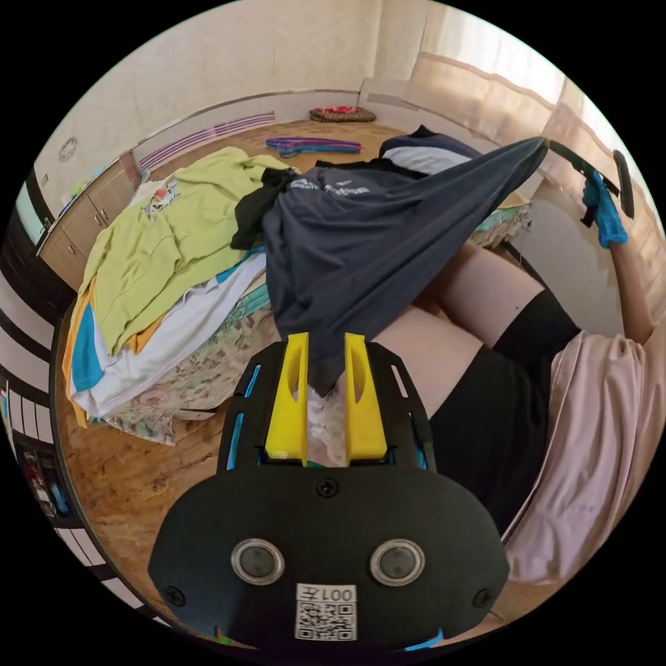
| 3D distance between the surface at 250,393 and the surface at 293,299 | 19.2 cm |
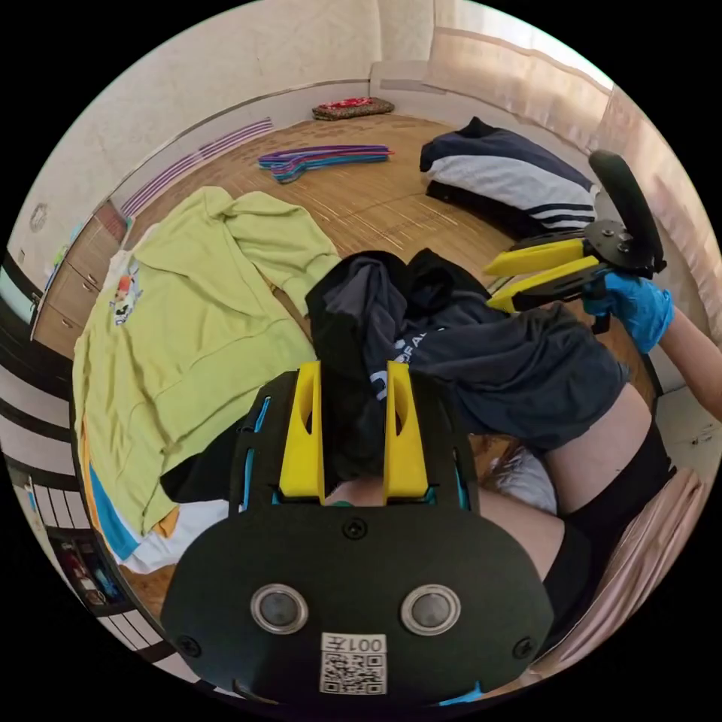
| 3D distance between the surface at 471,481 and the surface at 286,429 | 7.2 cm |
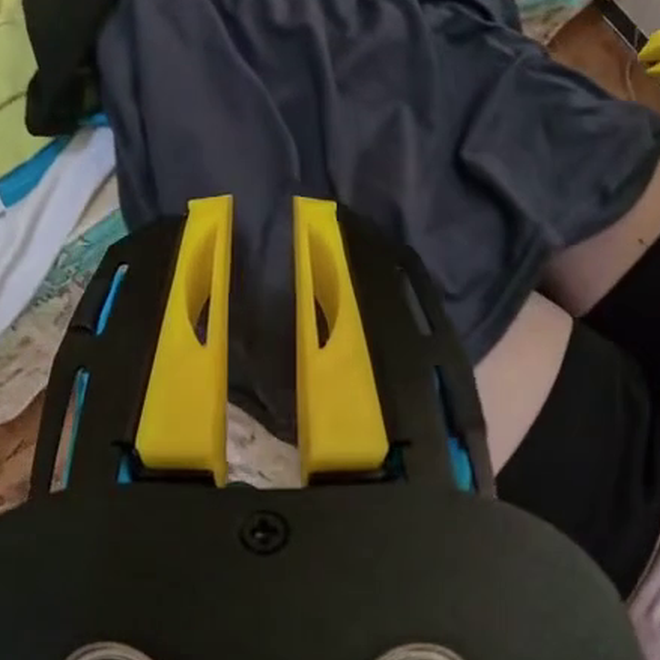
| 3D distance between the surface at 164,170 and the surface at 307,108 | 10.8 cm |
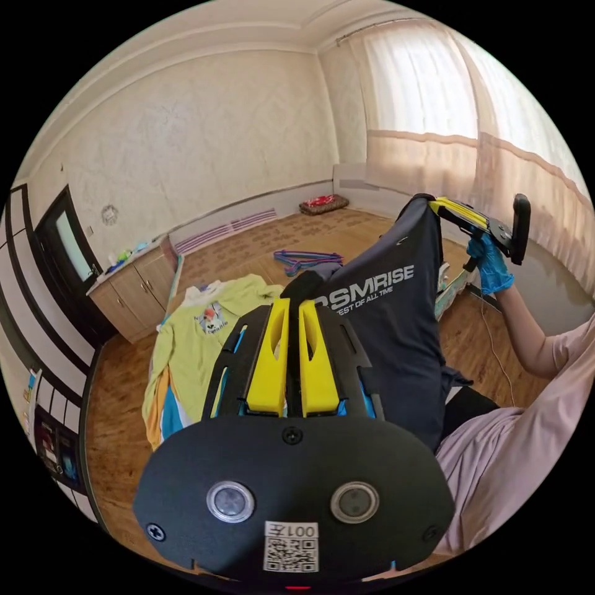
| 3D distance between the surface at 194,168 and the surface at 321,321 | 214.7 cm |
